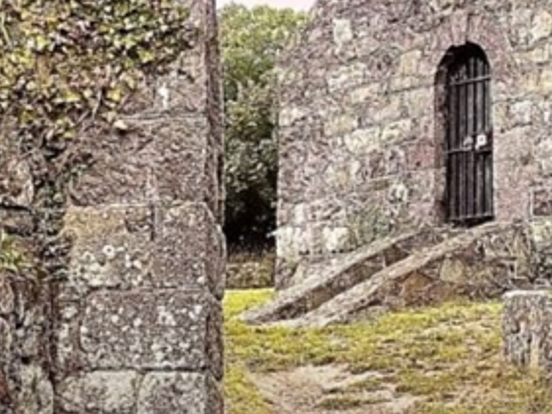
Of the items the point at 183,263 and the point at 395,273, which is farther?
the point at 395,273

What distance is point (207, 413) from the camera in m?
4.94

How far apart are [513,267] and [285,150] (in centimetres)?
341

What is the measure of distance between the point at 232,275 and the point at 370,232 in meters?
3.62

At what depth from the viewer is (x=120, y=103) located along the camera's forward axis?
5107mm

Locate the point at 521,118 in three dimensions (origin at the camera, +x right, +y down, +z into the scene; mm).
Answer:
(2104, -765, 11594)

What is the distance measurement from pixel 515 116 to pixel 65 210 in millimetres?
7221

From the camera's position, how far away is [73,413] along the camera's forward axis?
16.2ft

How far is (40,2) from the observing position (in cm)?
514

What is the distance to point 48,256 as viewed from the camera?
5.02 metres

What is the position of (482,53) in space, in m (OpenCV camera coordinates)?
(1.88, -1.41, 12.29)

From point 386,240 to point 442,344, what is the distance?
315 centimetres

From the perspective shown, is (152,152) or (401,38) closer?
(152,152)

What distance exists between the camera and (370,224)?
12779mm

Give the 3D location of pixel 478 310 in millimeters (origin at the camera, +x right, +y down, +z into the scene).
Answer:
(1537, 788, 10369)

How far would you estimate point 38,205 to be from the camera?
505cm

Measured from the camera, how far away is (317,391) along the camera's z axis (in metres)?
8.66

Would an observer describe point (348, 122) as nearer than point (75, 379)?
No

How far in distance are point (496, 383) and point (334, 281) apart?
12.4 feet

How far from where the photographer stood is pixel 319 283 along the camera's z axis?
38.3 ft

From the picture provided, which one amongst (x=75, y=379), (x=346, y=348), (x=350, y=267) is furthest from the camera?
(x=350, y=267)

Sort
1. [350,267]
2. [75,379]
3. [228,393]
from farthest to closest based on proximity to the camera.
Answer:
[350,267] → [228,393] → [75,379]

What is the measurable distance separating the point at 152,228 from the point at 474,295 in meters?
6.66
